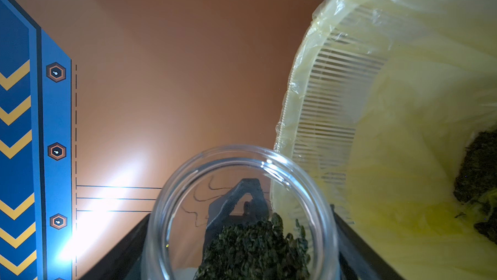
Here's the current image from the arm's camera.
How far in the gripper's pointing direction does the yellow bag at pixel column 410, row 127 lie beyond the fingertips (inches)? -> 5.9 in
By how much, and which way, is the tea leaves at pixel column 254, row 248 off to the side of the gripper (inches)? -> right 0.2 in
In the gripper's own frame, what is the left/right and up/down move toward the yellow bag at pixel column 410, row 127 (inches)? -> right 8.7 in, then down 1.2 in
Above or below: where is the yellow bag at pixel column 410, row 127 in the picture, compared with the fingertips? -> above
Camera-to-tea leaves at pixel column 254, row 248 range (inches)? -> 2.8 in
